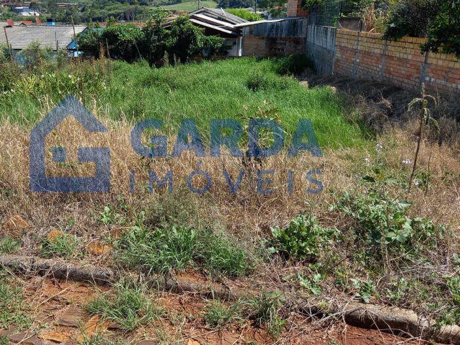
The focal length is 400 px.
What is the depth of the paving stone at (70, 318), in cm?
255.1
